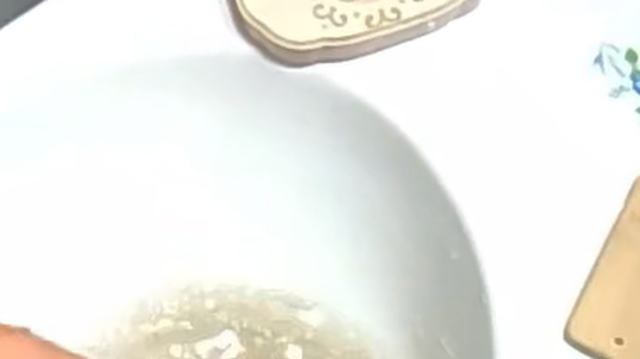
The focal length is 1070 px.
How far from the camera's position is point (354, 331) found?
0.562 meters

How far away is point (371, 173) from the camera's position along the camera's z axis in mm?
535

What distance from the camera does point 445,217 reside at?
51.0cm

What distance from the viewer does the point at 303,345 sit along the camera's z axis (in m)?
0.567

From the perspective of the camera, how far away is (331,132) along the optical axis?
0.534 meters

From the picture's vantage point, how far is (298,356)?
55.8cm

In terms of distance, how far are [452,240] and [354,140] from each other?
6.9 centimetres

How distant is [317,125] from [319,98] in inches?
0.61

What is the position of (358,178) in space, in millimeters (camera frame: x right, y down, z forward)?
(19, -1, 541)

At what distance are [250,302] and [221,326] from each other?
20 millimetres

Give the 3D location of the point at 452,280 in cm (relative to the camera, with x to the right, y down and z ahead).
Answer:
(6.4, 4.9, 52.5)

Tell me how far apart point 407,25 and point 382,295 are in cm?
14.2

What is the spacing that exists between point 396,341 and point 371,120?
0.382 ft

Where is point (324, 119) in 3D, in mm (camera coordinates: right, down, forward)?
(2, -30, 532)

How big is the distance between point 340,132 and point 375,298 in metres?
0.091

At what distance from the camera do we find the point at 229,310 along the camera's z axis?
0.569 meters

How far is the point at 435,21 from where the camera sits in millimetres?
518

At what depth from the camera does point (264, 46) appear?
51.6cm
